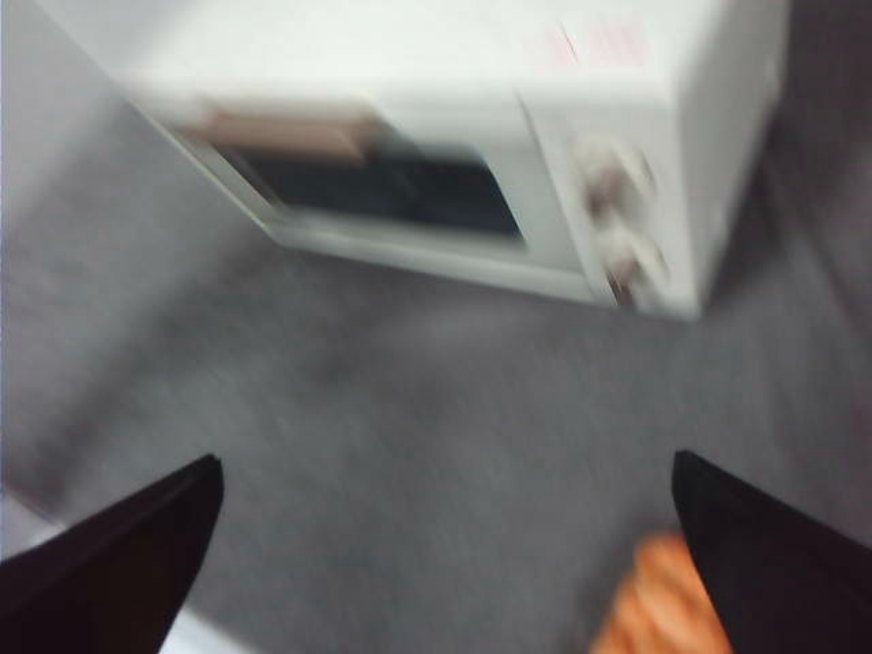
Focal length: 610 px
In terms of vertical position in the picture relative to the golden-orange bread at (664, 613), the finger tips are further up.
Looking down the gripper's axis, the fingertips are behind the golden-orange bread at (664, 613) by 11.9 cm.
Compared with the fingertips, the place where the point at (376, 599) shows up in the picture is lower.
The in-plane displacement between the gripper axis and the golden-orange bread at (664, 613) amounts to 10.2 cm right and 16.2 cm down.
